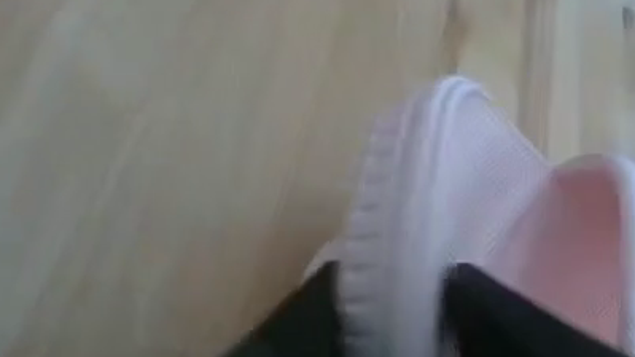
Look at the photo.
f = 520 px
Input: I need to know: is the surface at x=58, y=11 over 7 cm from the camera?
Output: yes
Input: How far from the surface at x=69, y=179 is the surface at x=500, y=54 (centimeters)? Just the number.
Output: 19
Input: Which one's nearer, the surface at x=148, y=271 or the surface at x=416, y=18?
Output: surface at x=148, y=271
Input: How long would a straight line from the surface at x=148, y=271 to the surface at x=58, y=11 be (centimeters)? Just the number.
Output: 7
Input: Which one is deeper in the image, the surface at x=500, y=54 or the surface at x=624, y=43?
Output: surface at x=624, y=43
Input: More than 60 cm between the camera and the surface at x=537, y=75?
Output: no
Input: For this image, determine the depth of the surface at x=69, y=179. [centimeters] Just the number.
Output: 12
